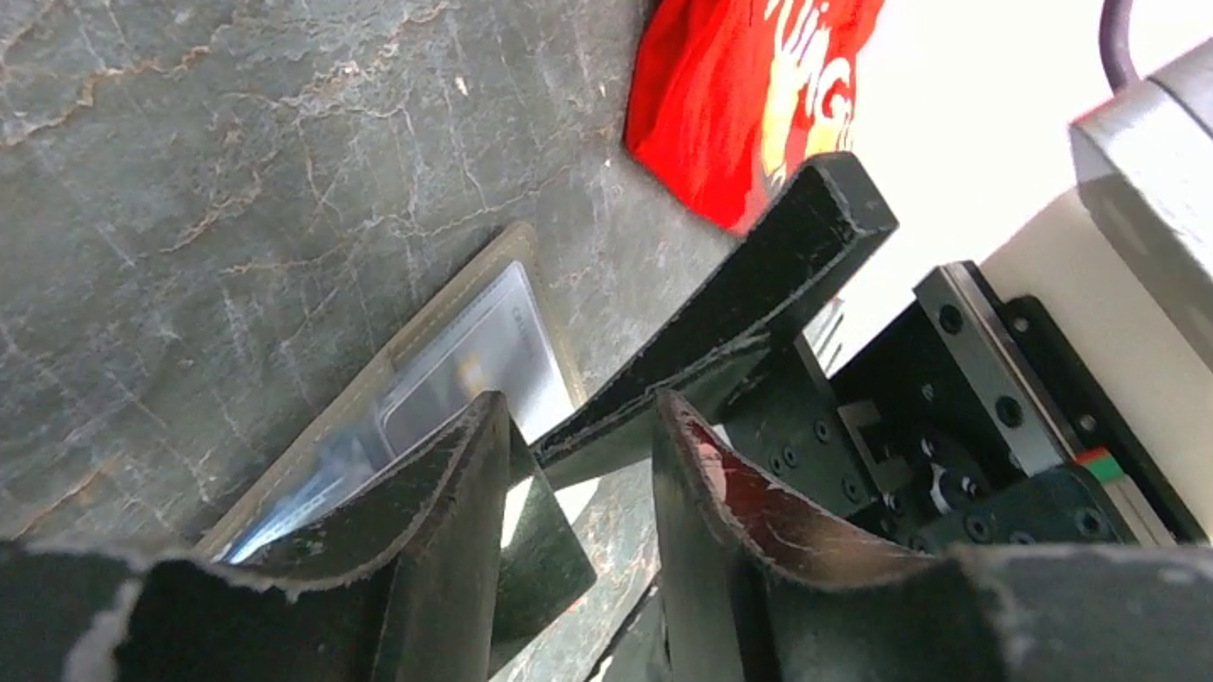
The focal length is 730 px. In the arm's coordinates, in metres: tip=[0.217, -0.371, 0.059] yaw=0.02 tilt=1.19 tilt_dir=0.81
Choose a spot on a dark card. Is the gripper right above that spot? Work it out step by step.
Dark card: pixel (555, 544)
Going straight down, the gripper lands at: (412, 382)
Offset right in the image ≈ 0.027 m
Offset up in the image ≈ -0.048 m
Image right, in the arm's axes = (cos(yaw), sin(yaw)) = (cos(0.02), sin(0.02)) = (1.000, 0.020)
Image up, in the arm's axes = (-sin(yaw), cos(yaw)) = (-0.020, 1.000)
Move = offset right * image right + offset up * image up = 0.027 * (1.000, 0.020) + (-0.048) * (-0.020, 1.000) = (0.028, -0.047) m
Goal = tip + move = (0.217, -0.371) + (0.028, -0.047) = (0.245, -0.418) m
Length of the move = sqrt(0.028^2 + (-0.047)^2) = 0.055 m
Lined up (within 0.02 m)? 0.055 >= 0.02, so no
